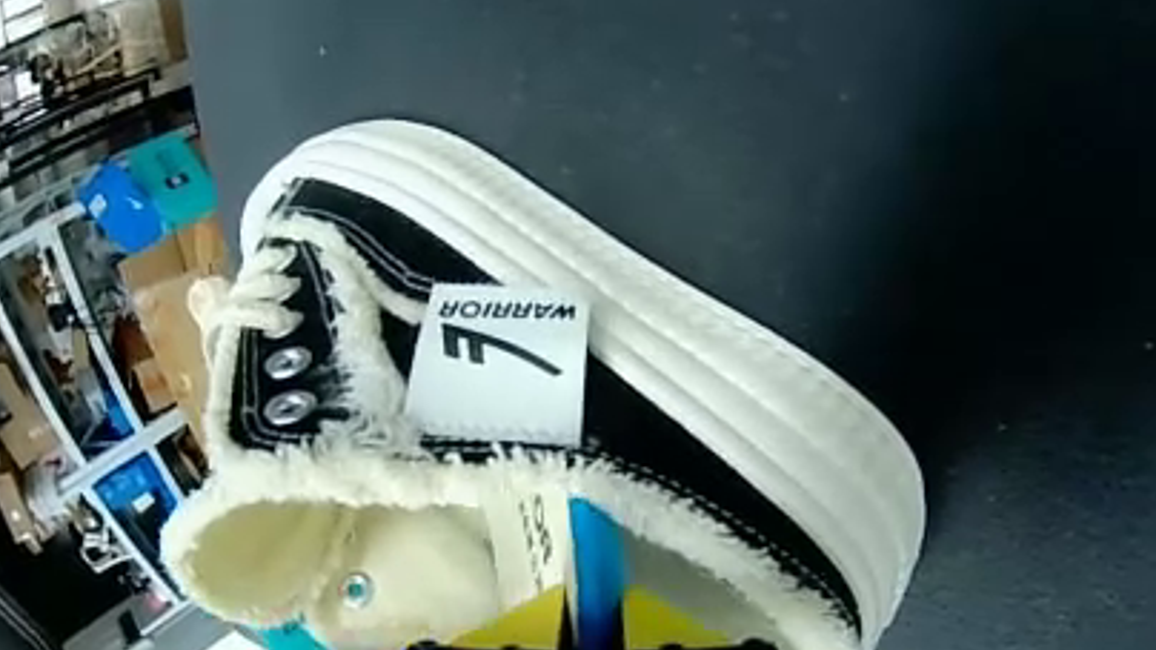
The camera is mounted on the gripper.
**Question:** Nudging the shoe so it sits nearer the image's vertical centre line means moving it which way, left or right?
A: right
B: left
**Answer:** B

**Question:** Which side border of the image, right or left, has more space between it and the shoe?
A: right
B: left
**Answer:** B

